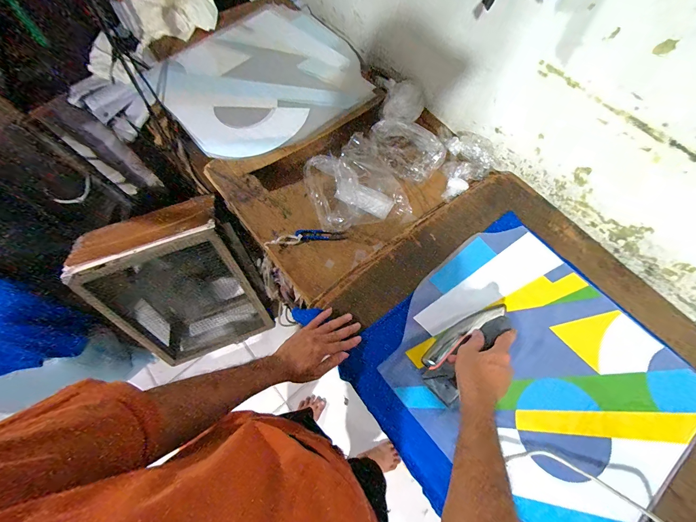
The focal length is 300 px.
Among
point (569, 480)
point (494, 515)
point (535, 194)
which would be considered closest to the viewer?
point (494, 515)

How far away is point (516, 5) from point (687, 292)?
26.13 inches

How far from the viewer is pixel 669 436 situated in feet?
1.748

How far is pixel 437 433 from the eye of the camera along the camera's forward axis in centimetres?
52.8

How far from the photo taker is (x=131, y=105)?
0.938 meters

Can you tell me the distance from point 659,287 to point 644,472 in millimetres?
371

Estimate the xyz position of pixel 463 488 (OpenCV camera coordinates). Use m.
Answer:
(0.129, 0.255, 0.340)

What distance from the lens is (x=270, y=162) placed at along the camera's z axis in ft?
2.457

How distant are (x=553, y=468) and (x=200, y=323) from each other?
1362 millimetres

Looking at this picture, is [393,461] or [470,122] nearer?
[470,122]

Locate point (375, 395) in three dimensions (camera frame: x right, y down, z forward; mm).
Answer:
(53, 255, 575)

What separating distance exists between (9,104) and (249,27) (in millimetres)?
865

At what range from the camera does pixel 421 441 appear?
53.4cm

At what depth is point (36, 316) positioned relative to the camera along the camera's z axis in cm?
106.5

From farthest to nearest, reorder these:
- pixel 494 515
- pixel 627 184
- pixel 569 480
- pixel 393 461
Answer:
pixel 393 461
pixel 627 184
pixel 569 480
pixel 494 515

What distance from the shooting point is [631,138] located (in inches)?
21.15

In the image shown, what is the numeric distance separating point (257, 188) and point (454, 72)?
0.561 meters

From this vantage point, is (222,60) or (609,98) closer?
(609,98)

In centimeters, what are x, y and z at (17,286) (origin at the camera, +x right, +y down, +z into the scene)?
(-107.8, 8.2, 98.8)

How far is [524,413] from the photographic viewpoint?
555mm

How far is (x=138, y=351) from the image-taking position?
136.0cm

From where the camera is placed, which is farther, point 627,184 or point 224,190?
point 224,190

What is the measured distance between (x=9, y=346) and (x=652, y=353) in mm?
1835
